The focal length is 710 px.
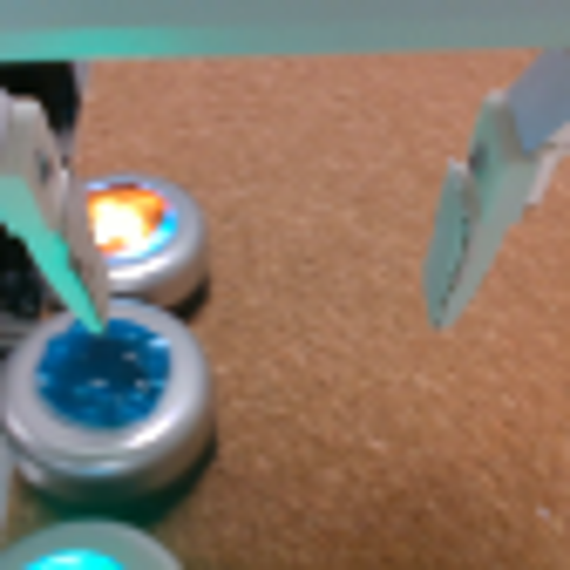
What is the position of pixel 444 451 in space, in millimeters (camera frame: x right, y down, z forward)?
(56, 61, 263)

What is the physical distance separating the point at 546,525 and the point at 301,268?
0.146 m

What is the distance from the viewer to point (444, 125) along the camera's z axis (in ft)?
1.325

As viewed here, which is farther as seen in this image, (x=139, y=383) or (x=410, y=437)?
(x=410, y=437)

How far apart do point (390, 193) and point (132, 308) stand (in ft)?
0.525

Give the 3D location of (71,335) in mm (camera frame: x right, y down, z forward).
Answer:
(-75, 17, 244)

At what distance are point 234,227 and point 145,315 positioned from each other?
0.325 ft

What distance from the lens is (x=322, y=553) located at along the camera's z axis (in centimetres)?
23.7

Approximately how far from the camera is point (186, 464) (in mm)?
237

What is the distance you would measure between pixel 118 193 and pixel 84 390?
93 millimetres

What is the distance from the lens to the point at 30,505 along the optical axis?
9.64 inches

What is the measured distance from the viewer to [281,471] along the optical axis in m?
0.257

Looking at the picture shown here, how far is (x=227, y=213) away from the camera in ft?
1.148

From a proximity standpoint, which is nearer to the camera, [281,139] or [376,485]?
[376,485]

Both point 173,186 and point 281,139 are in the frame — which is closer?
point 173,186

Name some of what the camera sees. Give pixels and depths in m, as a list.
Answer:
- red-orange cap (139, 234): 0.279 m
- blue light switch (105, 376): 0.233 m

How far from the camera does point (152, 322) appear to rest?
254 millimetres

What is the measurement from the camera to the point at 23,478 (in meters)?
0.252
